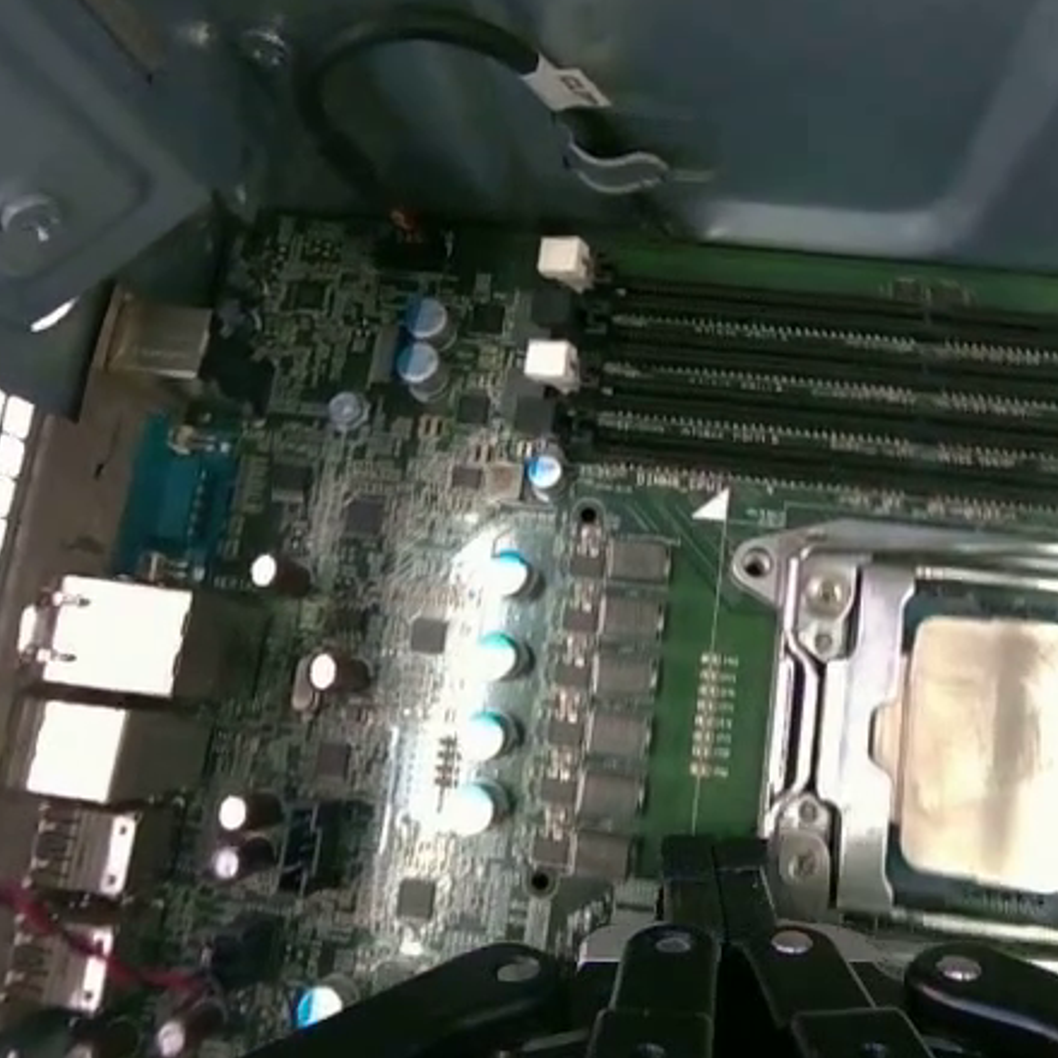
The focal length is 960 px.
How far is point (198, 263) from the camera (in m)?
0.179
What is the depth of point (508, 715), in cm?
17.2
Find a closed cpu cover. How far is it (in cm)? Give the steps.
Position in the image: (835, 693)
Endpoints: (1013, 939), (1037, 543)
Size in the image = √((1037 − 1013)² + (939 − 543)²) = 397 px
Physical size ≈ 6.7 cm
Depth = focal length × physical size ÷ size in the image = 960 × 6.7 ÷ 397 = 16.2 cm
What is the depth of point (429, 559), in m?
0.179
